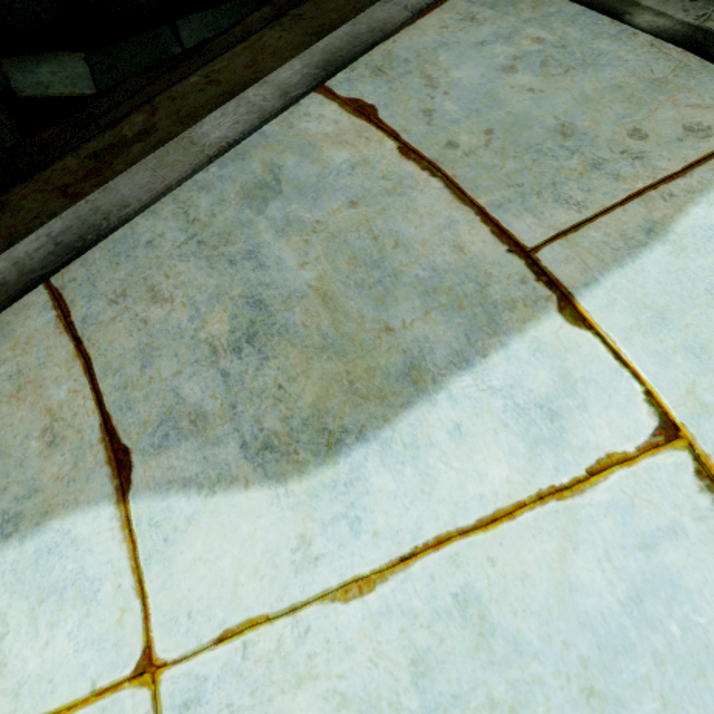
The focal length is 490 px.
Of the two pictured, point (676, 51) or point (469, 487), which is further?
point (676, 51)

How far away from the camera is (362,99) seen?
2.17m

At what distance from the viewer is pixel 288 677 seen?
116 centimetres

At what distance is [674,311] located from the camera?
1.46m

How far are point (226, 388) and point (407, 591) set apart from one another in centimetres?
78

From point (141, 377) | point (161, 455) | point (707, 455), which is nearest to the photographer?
point (707, 455)

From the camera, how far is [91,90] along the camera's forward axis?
13.2 ft

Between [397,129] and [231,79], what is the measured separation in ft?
3.74

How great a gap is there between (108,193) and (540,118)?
1789 millimetres

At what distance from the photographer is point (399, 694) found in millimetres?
1117

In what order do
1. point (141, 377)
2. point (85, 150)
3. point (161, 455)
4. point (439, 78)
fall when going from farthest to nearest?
point (85, 150), point (439, 78), point (141, 377), point (161, 455)

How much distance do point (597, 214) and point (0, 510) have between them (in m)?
2.08

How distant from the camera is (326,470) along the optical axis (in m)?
1.38

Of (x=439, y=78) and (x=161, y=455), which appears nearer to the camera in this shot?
(x=161, y=455)

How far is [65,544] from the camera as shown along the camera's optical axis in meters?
1.39

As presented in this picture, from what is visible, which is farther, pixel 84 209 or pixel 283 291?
pixel 84 209

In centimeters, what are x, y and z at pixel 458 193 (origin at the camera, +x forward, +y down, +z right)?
(181, -61, 38)

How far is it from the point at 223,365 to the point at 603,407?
1135 millimetres

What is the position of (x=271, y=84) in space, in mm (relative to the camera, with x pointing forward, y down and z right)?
(2255, -1276, -398)

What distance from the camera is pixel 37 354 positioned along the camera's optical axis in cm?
172

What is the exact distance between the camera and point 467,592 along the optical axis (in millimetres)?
1189

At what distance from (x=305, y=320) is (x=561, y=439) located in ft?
2.80

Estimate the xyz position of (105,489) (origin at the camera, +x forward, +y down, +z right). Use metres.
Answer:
(1.45, 0.37, -0.71)
